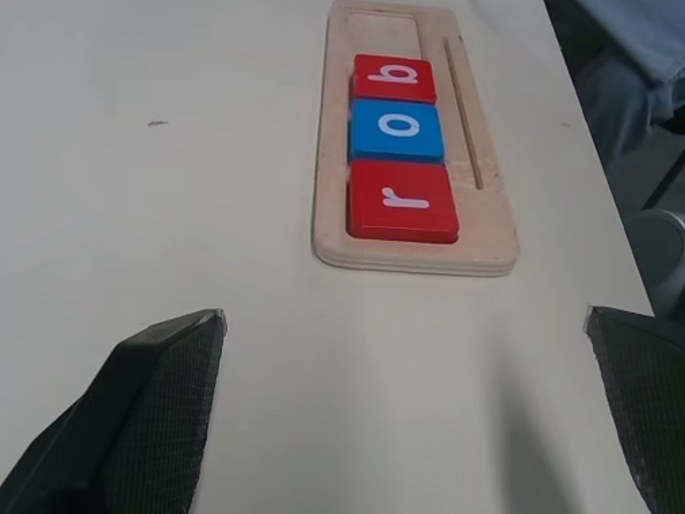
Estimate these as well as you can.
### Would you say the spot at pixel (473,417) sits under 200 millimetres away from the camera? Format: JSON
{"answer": true}

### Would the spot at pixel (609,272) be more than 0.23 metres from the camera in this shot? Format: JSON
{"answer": false}

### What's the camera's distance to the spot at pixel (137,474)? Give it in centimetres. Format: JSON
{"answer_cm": 6.6}

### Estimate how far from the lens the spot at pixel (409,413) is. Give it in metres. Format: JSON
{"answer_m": 0.143}

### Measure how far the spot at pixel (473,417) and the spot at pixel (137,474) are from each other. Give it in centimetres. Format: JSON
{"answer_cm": 9.9}

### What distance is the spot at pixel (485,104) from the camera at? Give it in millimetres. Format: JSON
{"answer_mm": 255}

